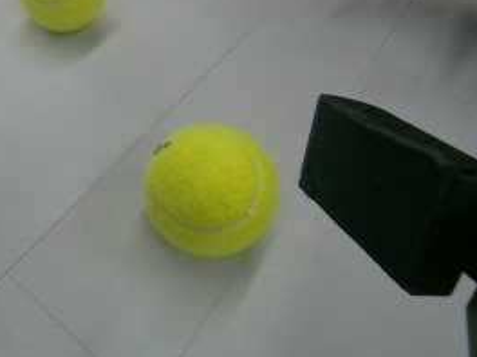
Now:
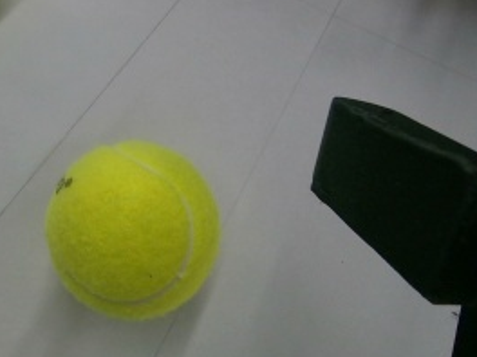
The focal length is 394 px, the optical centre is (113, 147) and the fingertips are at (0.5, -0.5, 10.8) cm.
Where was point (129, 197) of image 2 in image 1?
[215, 151]
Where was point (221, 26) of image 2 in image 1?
[276, 61]
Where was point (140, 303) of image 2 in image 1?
[217, 231]
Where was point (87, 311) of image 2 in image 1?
[170, 247]
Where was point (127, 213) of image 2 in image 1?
[213, 161]
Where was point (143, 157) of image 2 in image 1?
[225, 130]
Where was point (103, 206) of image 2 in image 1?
[195, 156]
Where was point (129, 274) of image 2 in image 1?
[213, 204]
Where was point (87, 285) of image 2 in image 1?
[178, 215]
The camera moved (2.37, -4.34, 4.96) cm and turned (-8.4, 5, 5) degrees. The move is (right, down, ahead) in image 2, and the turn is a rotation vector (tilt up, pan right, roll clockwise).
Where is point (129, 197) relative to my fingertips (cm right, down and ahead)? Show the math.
In image 1: (215, 151)
Lens distortion: small
Corrected for the turn = (215, 151) rotated by (8.4, -5, -5) degrees = (177, 86)
Shift in y = 86 - 197 = -111 px
Pixels from centre = 86 - 147 = -61 px
Depth = (focal length · move down - pixels from centre · move ahead) / shift = (394 · (-4.34) - (-61) · 4.96) / (-111) = (-1709.96 - (-302.56)) / (-111) = -1407.4 / (-111) = 12.7 cm
Right of the camera = (x - centre x) · depth / focal length = (129 - 113) · 12.7 / 394 = 0.5 cm
Down from the camera = (y - centre y) · depth / focal length = (197 - 147) · 12.7 / 394 = 1.6 cm
From the fingertips = (right, down, depth) - fingertips = (0.5, 1.6, 12.7) - (0.5, -0.5, 10.8) = (0.0, 2.1, 1.9) cm
Between the fingers? no
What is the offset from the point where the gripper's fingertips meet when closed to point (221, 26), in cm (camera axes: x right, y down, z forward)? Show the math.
In image 1: (276, 61)
Lens distortion: small
Corrected for the turn = (276, 61) rotated by (8.4, -5, -5) degrees = (233, -11)
Shift in y = -11 - 26 = -37 px
Pixels from centre = -11 - 147 = -158 px
Depth = (focal length · move down - pixels from centre · move ahead) / shift = (394 · (-4.34) - (-158) · 4.96) / (-37) = (-1709.96 - (-783.68)) / (-37) = -926.28 / (-37) = 25.0 cm
Right of the camera = (x - centre x) · depth / focal length = (221 - 113) · 25.0 / 394 = 6.9 cm
Down from the camera = (y - centre y) · depth / focal length = (26 - 147) · 25.0 / 394 = -7.7 cm
From the fingertips = (right, down, depth) - fingertips = (6.9, -7.7, 25.0) - (0.5, -0.5, 10.8) = (6.4, -7.2, 14.2) cm
Between the fingers? no
